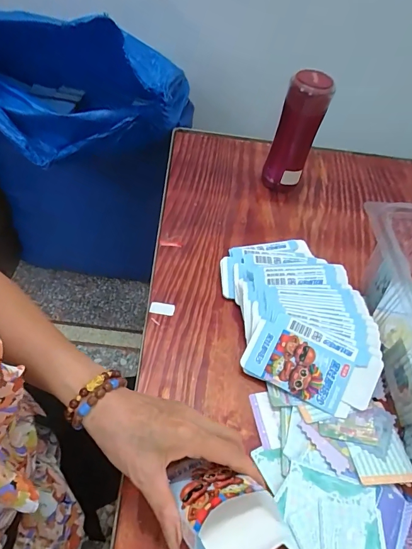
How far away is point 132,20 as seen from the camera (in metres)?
0.808

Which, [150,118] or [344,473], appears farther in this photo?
[150,118]

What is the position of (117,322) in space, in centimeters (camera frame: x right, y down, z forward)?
(-29.6, 16.2, 118.8)

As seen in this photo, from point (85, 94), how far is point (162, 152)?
0.312 meters

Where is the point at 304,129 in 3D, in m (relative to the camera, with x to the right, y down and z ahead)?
(0.152, -0.224, 0.566)

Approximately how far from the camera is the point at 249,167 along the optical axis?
720 millimetres

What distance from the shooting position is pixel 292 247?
0.577 metres

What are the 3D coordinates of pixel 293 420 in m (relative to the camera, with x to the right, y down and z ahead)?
(0.098, 0.165, 0.401)

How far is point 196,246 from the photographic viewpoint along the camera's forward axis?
561 millimetres

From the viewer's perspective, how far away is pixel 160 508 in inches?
10.79

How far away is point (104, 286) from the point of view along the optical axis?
4.168 feet

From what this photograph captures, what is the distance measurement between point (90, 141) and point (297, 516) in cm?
73.9

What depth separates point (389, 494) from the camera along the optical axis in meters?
0.359

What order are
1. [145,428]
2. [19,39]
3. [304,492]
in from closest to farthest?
[145,428] → [304,492] → [19,39]

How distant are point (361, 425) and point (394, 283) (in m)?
0.176

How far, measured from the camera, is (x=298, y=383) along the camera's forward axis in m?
0.419

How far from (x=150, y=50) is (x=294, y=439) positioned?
74.1 cm

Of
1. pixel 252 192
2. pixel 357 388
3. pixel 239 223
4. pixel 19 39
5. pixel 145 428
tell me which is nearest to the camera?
pixel 145 428

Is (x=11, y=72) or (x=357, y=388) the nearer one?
(x=357, y=388)

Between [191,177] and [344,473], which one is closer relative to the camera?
[344,473]

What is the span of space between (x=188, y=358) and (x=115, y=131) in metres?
0.502

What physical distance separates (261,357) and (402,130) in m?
0.570

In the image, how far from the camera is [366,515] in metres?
0.345
